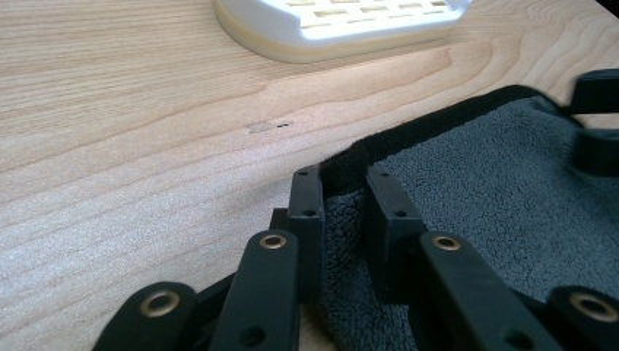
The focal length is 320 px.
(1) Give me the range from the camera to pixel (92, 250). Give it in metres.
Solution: 0.087 m
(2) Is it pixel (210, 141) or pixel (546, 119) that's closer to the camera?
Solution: Pixel (210, 141)
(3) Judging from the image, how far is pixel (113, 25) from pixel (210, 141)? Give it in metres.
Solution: 0.067 m
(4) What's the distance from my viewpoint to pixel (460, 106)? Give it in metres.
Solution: 0.166 m
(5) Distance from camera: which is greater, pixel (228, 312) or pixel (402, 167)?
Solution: Pixel (402, 167)
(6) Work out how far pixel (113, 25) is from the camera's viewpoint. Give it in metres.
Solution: 0.128 m
